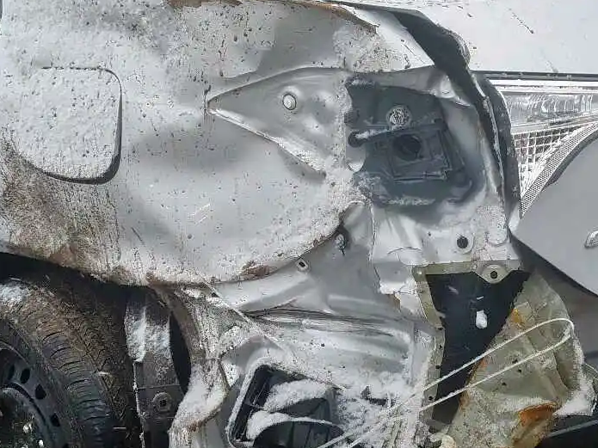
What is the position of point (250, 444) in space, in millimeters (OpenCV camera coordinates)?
(-79, 363, 1770)

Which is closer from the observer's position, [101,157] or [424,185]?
[424,185]

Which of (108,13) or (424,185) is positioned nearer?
(424,185)

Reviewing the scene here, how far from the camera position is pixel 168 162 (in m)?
1.79

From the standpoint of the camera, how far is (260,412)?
176cm

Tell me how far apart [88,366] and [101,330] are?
0.26 feet

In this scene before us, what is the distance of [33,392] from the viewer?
2154 millimetres

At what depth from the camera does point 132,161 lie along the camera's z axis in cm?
183

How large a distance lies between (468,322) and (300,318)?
0.91ft

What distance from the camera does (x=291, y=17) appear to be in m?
1.63

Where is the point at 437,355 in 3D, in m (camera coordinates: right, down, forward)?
(0.20, 0.19, 1.59)

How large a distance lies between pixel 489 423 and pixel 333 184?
418 mm

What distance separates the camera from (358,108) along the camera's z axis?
1.61 meters

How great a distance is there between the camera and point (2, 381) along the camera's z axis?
7.40 feet

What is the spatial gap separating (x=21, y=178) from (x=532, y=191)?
998 mm

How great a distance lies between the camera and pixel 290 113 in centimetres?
166

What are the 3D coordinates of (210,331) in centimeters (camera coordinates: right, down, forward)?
(-15, 18, 181)

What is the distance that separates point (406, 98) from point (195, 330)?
552 mm

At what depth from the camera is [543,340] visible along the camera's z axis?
1.58 meters

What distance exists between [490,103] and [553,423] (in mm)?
483
